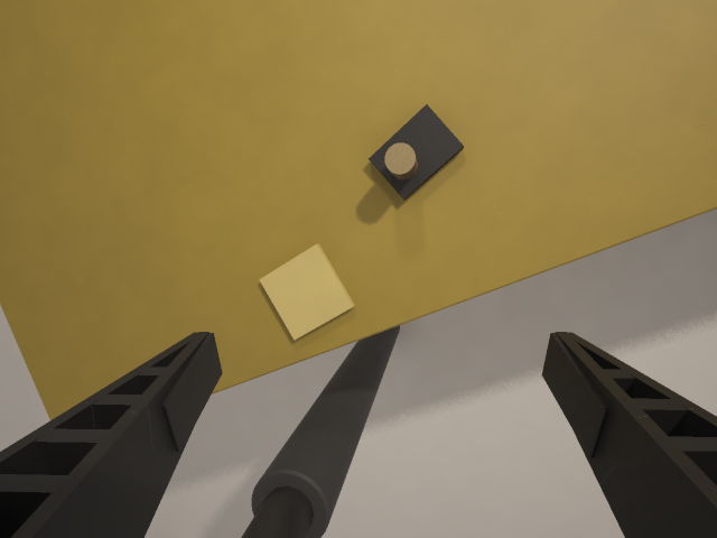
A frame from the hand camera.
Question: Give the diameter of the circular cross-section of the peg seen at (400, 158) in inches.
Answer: About 1.0 in.

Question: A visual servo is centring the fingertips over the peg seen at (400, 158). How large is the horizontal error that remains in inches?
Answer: About 3.9 in.

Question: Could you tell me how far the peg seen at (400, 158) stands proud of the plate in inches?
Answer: About 1.6 in.

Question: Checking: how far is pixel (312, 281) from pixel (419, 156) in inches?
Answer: About 6.4 in.

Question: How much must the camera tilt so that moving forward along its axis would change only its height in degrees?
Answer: About 12 degrees.

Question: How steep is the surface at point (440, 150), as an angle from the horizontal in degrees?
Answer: About 0 degrees.

